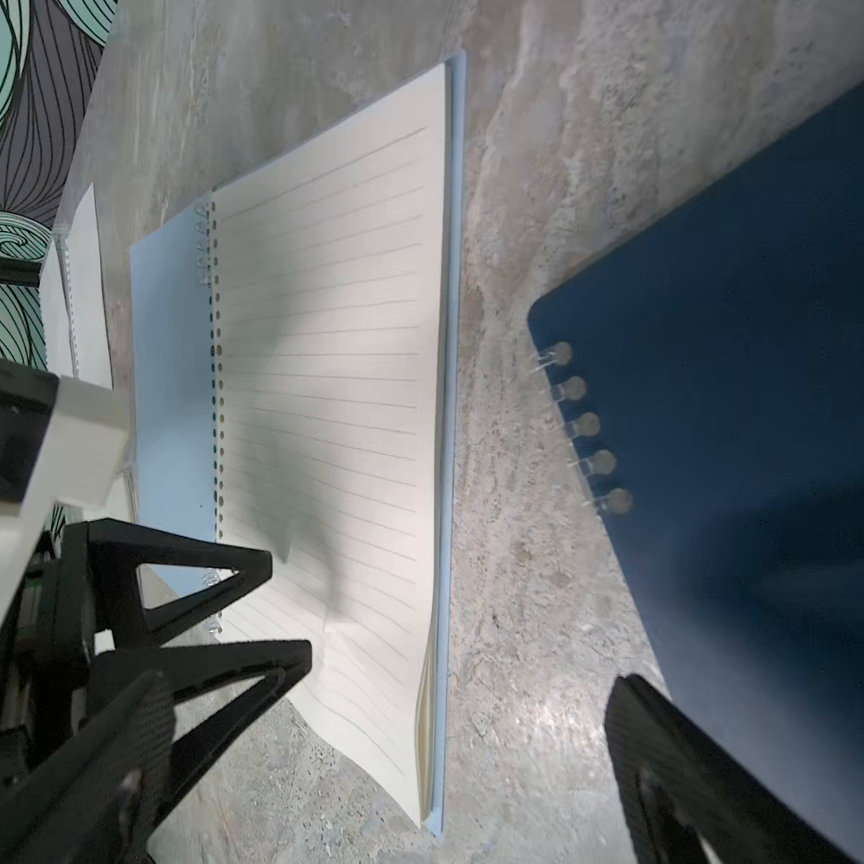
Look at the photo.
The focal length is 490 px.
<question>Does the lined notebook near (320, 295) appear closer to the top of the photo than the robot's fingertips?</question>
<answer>yes</answer>
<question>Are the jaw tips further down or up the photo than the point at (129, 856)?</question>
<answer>up</answer>
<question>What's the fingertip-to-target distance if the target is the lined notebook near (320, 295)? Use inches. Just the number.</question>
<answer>6.5</answer>
